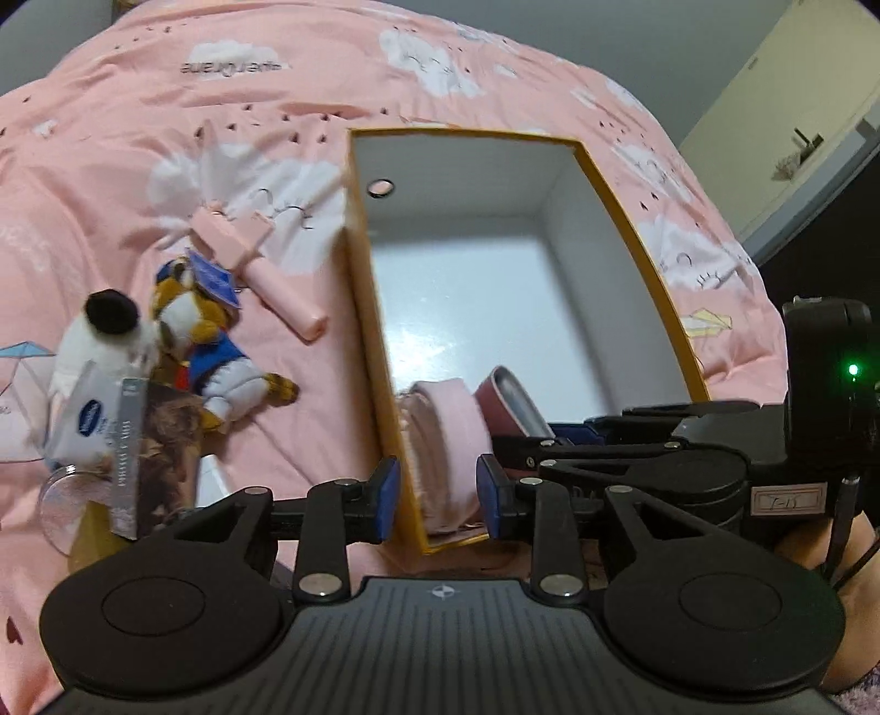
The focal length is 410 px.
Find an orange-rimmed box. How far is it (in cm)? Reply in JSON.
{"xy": [622, 220], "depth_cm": 30.8}
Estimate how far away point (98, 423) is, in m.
0.168
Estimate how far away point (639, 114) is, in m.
1.017
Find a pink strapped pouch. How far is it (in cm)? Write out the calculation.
Position in the image: (446, 440)
Endpoints: (433, 381), (465, 522)
Span in the image = √((465 − 433)² + (522 − 381)²) = 145 px
Physical span ≈ 7.7 cm
Distance = focal length × physical span ÷ span in the image = 410 × 7.7 ÷ 145 = 21.8 cm
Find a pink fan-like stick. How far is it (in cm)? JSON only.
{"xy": [259, 264], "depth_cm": 32.0}
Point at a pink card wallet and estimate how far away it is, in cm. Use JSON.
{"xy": [509, 402], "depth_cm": 22.9}
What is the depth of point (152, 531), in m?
0.173
